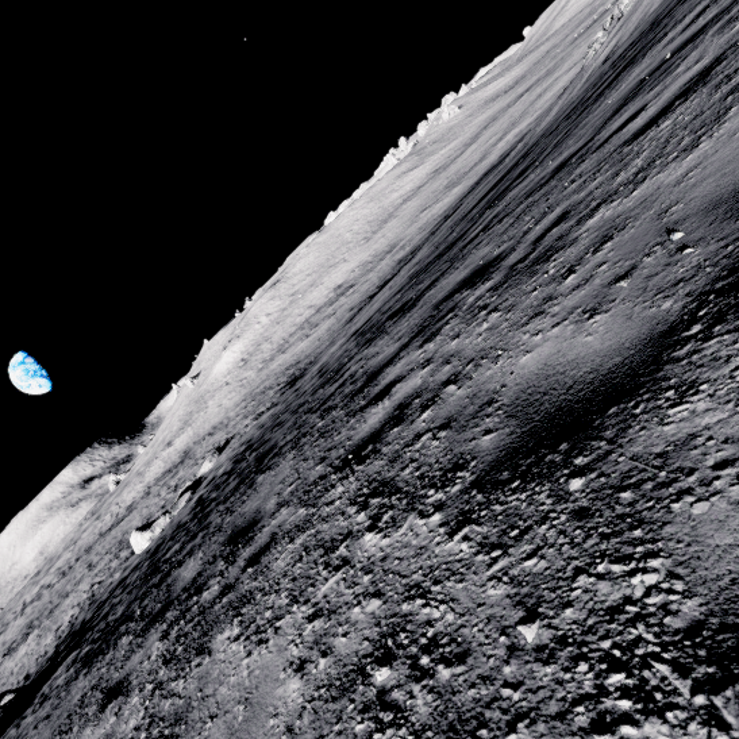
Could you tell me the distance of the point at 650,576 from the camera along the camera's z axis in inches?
40.2

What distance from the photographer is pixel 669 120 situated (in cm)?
376

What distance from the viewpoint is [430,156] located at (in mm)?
75348

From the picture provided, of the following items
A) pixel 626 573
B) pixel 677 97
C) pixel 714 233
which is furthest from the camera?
pixel 677 97

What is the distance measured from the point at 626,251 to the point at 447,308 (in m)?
2.79

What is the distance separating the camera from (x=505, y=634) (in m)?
1.21

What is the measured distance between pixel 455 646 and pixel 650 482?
2.54 ft

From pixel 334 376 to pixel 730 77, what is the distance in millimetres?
7724

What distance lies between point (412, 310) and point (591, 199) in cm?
387

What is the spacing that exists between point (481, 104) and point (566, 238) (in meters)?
93.3

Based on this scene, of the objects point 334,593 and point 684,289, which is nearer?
point 684,289

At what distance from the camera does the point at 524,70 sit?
259 ft

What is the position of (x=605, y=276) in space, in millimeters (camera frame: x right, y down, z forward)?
(1340, -524, 2468)

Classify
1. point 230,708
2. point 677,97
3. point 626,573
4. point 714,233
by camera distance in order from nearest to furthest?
point 626,573
point 714,233
point 230,708
point 677,97

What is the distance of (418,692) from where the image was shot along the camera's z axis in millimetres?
1302

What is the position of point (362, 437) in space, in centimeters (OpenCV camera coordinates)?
(-6, 63, 399)

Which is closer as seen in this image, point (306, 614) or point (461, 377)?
point (306, 614)

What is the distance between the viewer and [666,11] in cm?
928

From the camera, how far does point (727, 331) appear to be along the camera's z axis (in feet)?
4.68

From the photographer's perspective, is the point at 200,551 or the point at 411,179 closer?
the point at 200,551

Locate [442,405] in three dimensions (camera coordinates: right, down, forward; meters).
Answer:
(0.50, 0.26, 2.97)

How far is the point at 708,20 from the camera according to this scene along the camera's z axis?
5637 mm

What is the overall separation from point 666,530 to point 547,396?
0.96m
